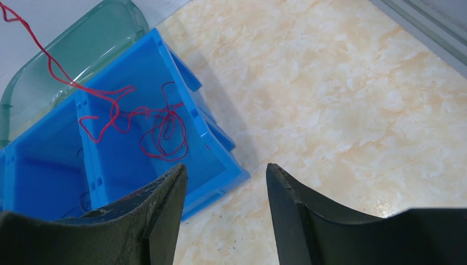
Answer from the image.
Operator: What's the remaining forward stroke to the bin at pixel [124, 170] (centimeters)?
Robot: 9.0
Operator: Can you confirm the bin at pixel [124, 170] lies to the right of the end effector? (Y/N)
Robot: N
